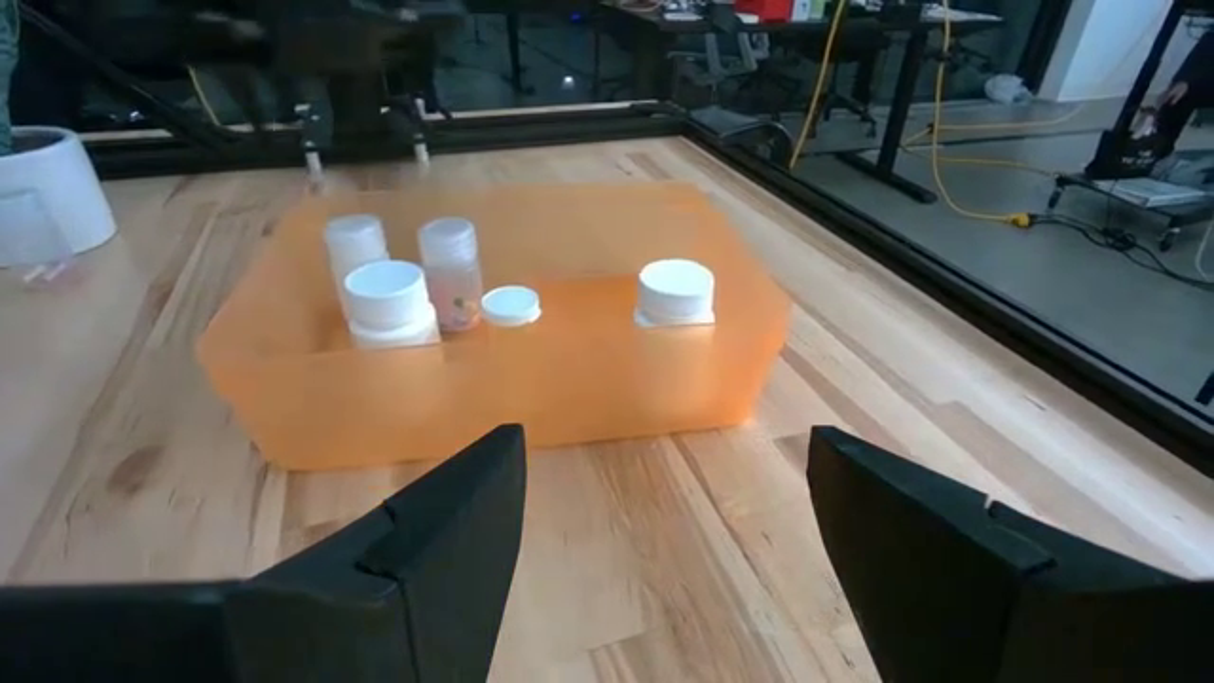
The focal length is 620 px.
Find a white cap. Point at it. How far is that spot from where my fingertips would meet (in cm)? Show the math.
Where the fingertips would meet: at (677, 448), depth: about 10.9 cm
White cap: at (513, 302), depth: about 27.8 cm
Forward = object depth - fingertip depth = 27.8 - 10.9 = 16.9 cm
Right of the fingertips: about -5.8 cm
Down from the fingertips: about -3.7 cm
Distance = sqrt(forward^2 + right^2 + down^2) = sqrt(16.9^2 + (-5.8)^2 + (-3.7)^2) = 18.2 cm
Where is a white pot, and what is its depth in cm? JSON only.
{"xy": [57, 219], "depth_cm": 43.7}
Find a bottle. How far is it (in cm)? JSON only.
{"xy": [448, 234], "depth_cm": 33.9}
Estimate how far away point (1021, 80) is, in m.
4.161
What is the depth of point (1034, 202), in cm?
301.8
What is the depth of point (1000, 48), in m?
4.094
